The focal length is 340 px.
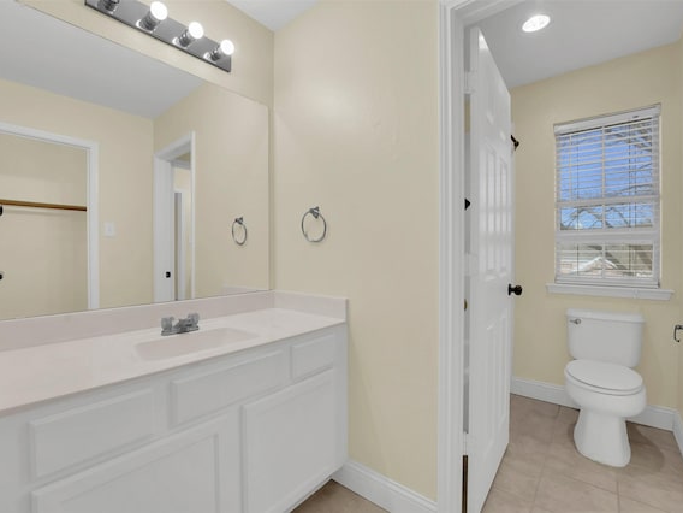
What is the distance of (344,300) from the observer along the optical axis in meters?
1.71

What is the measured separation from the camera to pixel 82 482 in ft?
2.89

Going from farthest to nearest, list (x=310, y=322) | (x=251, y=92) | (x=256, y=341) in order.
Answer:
(x=251, y=92) → (x=310, y=322) → (x=256, y=341)

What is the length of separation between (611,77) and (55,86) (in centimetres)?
320

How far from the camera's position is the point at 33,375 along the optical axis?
3.16ft

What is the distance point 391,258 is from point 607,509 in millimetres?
1521

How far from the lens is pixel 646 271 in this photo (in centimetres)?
233

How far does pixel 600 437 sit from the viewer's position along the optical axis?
193cm

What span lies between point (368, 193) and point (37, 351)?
1.40 meters

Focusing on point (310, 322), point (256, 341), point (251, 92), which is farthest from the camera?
point (251, 92)

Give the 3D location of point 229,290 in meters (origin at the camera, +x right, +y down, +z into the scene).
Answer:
(-0.62, 0.19, 1.88)

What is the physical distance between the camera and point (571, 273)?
261 cm

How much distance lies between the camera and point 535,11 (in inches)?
72.5

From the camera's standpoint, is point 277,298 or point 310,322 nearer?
point 310,322

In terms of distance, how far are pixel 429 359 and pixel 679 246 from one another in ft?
6.38

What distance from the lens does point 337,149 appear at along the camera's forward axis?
1727 millimetres

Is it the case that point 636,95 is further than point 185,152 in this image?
Yes

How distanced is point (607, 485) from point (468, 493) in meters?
0.85

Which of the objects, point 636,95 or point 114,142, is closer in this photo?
point 114,142

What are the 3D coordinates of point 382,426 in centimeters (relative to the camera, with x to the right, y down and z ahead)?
(19, 79, 159)

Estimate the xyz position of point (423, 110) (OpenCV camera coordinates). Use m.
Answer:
(0.35, -0.62, 1.44)

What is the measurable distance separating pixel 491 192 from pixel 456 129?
40 centimetres

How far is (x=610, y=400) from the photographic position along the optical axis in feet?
6.08
